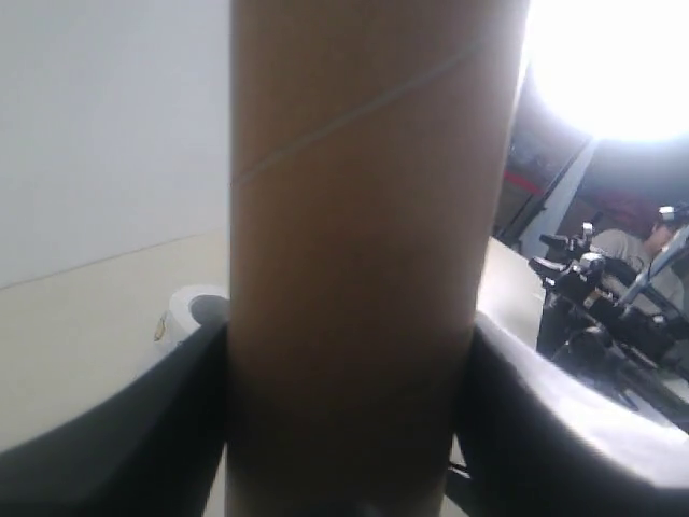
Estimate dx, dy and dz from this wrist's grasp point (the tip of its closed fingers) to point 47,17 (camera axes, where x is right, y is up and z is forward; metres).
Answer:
(-0.276, 0.233, 0.378)

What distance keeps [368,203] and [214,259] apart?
92.1 centimetres

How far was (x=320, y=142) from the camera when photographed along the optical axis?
0.269 feet

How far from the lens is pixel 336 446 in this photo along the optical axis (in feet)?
0.32

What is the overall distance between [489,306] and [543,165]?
2016 mm

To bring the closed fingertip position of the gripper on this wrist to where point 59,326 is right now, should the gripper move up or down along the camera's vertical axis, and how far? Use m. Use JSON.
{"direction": "down", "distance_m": 0.083}

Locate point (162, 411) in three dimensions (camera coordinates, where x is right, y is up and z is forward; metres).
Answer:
(-0.028, -0.028, 0.083)

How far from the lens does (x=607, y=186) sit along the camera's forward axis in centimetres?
328.2

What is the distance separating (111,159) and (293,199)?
2.210 ft

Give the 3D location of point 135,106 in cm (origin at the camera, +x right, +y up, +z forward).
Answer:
(-25.7, 15.9, 66.1)

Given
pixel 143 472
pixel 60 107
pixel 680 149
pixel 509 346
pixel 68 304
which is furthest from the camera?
pixel 680 149

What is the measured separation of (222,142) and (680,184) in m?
3.11

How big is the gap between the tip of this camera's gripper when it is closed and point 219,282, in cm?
82.5

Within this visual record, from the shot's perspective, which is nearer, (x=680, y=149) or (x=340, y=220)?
(x=340, y=220)

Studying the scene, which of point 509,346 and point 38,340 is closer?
point 509,346

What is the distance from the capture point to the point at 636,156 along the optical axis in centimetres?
319.6

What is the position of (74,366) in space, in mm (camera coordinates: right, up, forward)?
(-313, -155, 626)

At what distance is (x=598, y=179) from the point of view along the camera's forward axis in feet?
10.85

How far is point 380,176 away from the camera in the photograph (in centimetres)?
8.3

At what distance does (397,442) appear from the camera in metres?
0.07

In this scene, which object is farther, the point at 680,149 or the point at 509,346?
the point at 680,149

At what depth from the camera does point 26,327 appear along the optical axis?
25.25 inches

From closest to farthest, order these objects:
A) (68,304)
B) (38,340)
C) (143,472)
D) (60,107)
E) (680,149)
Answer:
1. (143,472)
2. (60,107)
3. (38,340)
4. (68,304)
5. (680,149)

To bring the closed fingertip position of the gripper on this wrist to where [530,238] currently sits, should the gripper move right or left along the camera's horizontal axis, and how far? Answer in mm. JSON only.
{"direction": "right", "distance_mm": 1076}

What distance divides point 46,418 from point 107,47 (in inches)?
15.55

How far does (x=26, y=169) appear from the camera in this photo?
58.8cm

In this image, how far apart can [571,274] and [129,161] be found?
2.896ft
